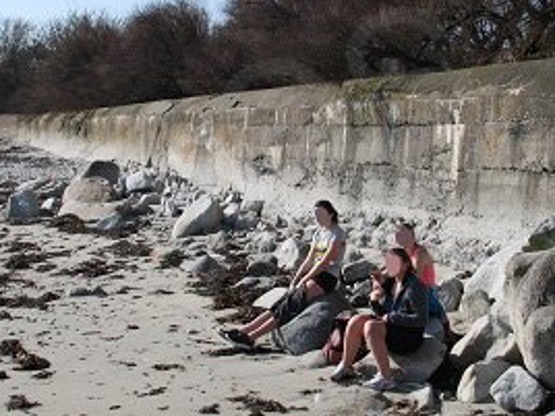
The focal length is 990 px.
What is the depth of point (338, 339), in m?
5.883
